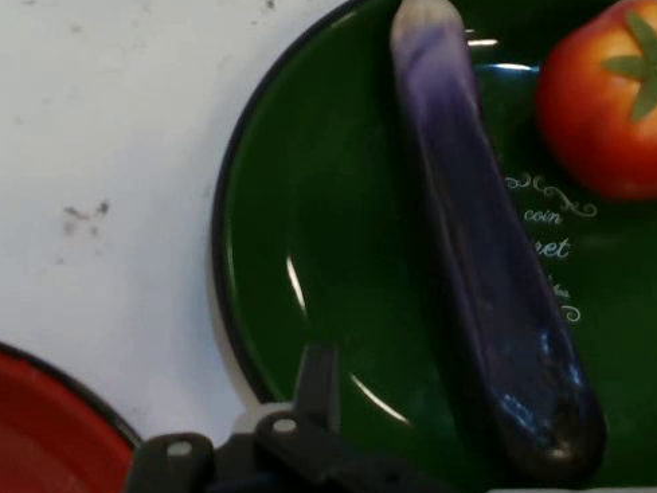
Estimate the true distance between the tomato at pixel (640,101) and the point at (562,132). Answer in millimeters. Straight line: 31 mm.
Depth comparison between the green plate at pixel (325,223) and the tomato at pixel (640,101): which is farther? Probably the green plate.
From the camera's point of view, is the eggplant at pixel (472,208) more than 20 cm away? Yes
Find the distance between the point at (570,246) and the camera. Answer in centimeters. About 32.0 cm from the camera.
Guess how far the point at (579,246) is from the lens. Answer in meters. Maybe 0.320 m.
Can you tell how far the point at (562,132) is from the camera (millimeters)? About 294 mm from the camera.
